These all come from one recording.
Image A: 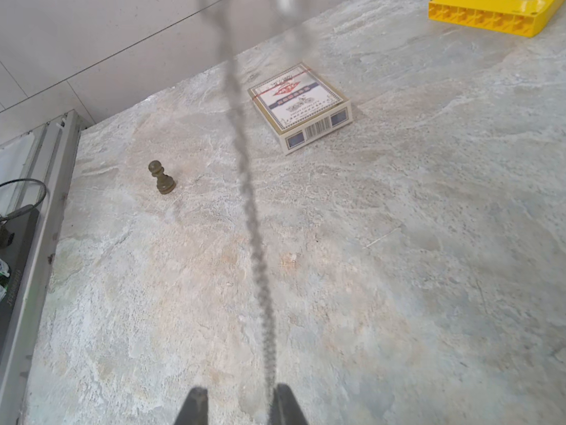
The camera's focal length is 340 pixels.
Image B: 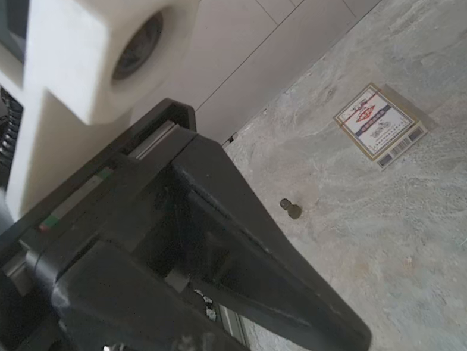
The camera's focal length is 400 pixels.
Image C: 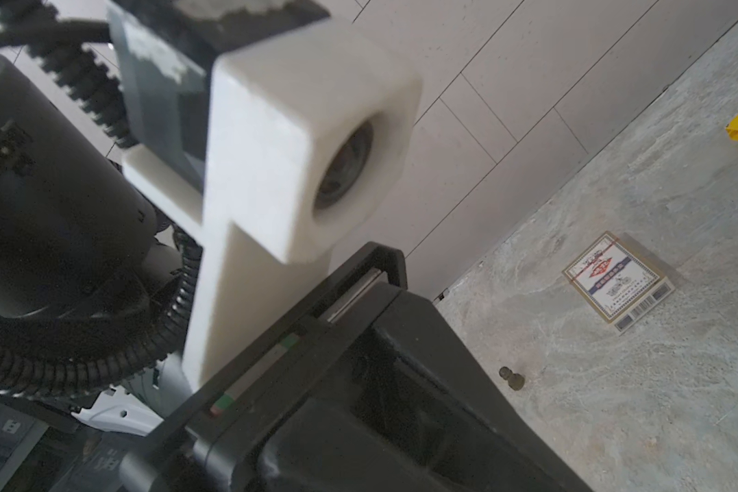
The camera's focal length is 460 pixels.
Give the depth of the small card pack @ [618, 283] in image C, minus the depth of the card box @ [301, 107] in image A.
0.139 metres.
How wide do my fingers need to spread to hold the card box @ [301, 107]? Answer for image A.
0.063 metres.
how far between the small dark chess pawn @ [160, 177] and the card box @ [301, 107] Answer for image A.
0.134 metres.
